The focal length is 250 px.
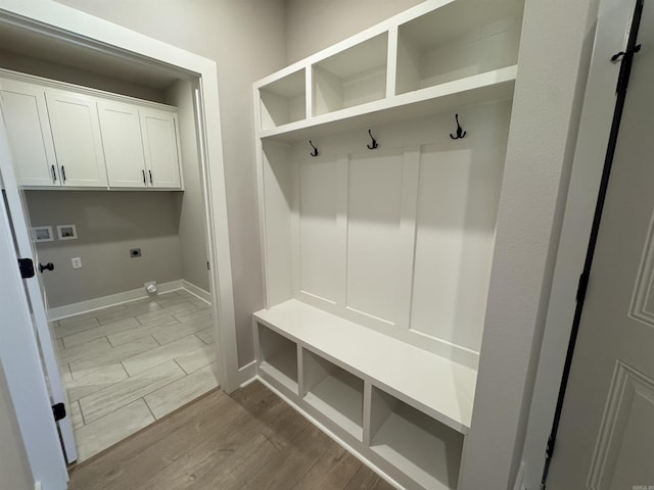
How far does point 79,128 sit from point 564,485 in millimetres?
4276

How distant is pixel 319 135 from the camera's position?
1624 mm

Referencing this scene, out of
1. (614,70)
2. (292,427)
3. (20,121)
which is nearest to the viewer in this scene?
(614,70)

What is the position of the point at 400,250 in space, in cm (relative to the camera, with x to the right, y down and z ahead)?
(41, 3, 140)

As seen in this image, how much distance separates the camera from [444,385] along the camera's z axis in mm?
1137

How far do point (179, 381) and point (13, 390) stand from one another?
3.22 ft

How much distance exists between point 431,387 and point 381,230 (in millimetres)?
821

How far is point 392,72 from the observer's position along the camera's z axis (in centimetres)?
106

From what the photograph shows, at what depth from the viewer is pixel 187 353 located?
7.37ft

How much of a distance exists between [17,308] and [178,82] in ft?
9.63

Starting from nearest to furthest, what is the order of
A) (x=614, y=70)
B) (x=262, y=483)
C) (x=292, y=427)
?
(x=614, y=70) → (x=262, y=483) → (x=292, y=427)

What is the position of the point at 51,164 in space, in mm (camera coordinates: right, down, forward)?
(-2635, -767, 2389)

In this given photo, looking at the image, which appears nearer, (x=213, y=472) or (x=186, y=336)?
(x=213, y=472)

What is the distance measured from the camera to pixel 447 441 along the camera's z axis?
133 centimetres

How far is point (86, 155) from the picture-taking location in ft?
8.48

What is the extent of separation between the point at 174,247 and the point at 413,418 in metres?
3.62

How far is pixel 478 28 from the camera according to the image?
40.5 inches

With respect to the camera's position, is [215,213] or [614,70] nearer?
[614,70]

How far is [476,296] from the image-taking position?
1192 mm

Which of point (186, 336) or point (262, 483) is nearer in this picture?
point (262, 483)

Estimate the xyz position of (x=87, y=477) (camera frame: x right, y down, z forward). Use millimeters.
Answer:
(-1203, 1168, 1254)

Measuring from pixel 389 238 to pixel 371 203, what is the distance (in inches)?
9.2

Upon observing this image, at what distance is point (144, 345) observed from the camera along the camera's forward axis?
2.36 metres
